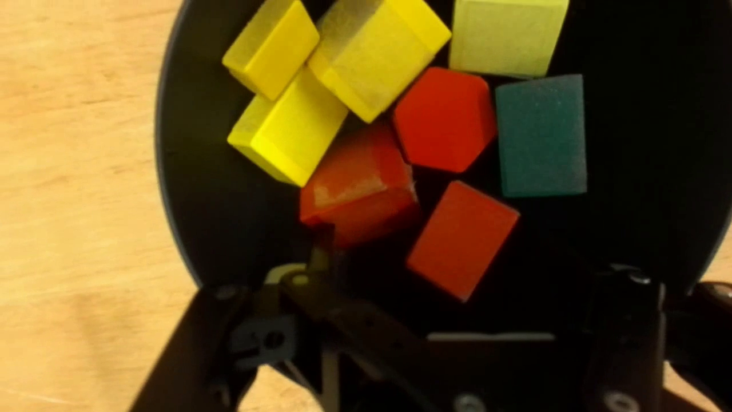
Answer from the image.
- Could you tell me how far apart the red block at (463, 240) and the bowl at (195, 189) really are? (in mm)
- About 89 millimeters
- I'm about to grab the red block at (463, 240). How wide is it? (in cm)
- About 2.6 centimeters
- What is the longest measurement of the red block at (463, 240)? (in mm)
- About 36 millimeters
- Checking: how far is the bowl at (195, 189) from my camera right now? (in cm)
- About 12.9 centimeters
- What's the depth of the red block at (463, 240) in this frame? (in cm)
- About 14.4 centimeters
